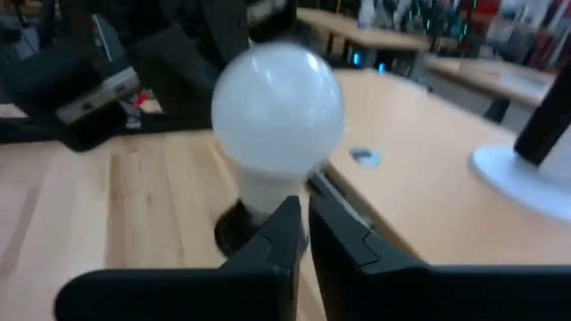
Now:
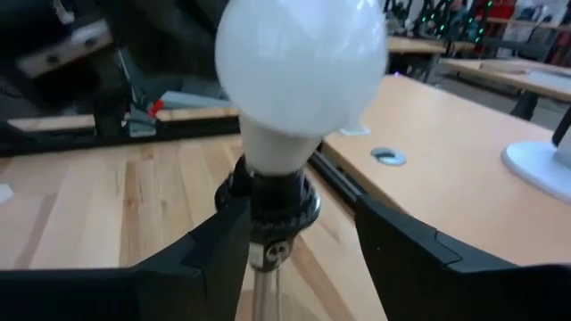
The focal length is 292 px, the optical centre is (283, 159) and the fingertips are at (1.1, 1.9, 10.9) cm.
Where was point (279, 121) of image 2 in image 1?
[263, 164]
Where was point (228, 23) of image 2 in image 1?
[222, 93]
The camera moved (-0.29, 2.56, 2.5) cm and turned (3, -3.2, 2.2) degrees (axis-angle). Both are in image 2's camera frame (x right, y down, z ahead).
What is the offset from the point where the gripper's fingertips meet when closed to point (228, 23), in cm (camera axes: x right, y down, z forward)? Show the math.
In image 1: (222, 93)
Lens distortion: small
Without the rotation = (222, 93) rotated by (-3, 3.2, -2.2) degrees = (237, 112)
Disparity in y = 112 - 23 = 89 px
Pixels from centre = 112 - 159 = -47 px
Depth = (focal length × move down - pixels from centre × move ahead) / disparity = (292 × 2.56 - (-47) × 2.5) / 89 = (747.52 - (-117.5)) / 89 = 865.02 / 89 = 9.7 cm
Right of the camera = (x - centre x) × depth / focal length = (228 - 283) × 9.7 / 292 = -1.8 cm
Down from the camera = (y - centre y) × depth / focal length = (23 - 159) × 9.7 / 292 = -4.5 cm
Offset = (right, down, depth) - fingertips = (-1.8, -4.5, 9.7) - (1.1, 1.9, 10.9) = (-2.9, -6.4, -1.2) cm
Between the fingers? no
